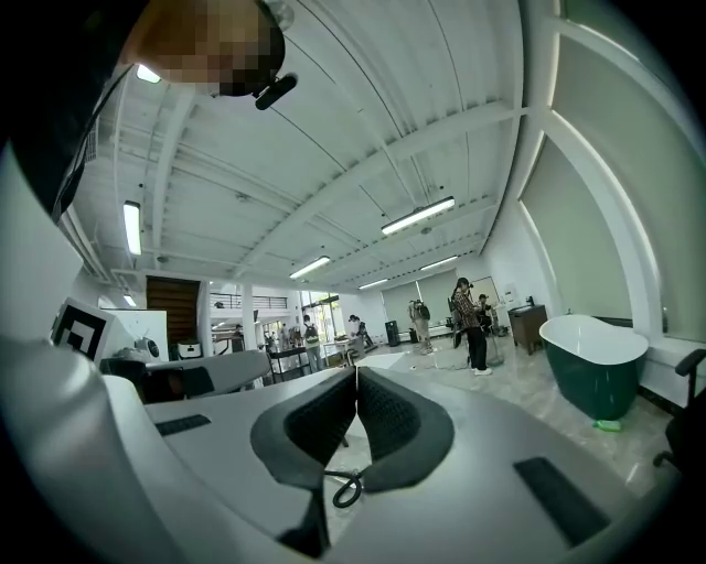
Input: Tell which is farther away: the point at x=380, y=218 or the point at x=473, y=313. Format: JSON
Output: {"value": "point at x=380, y=218"}
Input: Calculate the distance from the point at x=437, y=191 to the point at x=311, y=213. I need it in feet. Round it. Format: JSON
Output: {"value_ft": 6}
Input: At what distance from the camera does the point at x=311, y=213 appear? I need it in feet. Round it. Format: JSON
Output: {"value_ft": 7}
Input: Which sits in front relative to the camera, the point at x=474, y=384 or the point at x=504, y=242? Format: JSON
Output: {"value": "point at x=474, y=384"}
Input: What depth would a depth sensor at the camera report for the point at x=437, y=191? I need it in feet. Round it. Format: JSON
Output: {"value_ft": 7}
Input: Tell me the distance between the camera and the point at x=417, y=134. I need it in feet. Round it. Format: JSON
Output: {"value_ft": 4}
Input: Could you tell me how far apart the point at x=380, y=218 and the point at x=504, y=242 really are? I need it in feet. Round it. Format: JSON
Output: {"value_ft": 10}
